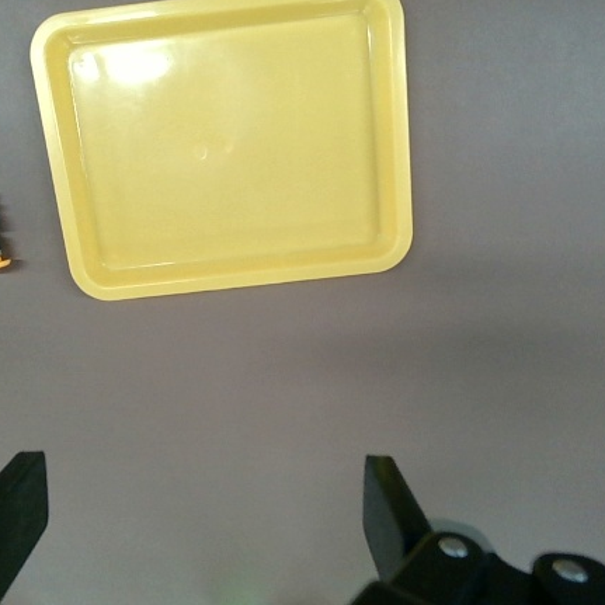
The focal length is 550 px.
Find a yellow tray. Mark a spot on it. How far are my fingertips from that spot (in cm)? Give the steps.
Where the fingertips would meet: at (210, 468), depth ≈ 16.4 cm
Yellow tray: at (228, 143), depth ≈ 52.6 cm
Ahead = object depth − fingertip depth = 52.6 − 16.4 = 36.2 cm
Right of the fingertips ≈ -0.7 cm
Down from the fingertips ≈ -18.2 cm
Straight-line distance = √(ahead² + right² + down²) = √(36.2² + (-0.7)² + (-18.2)²) = 40.5 cm
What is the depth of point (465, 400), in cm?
58.6
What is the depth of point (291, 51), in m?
0.505
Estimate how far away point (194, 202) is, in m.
0.539
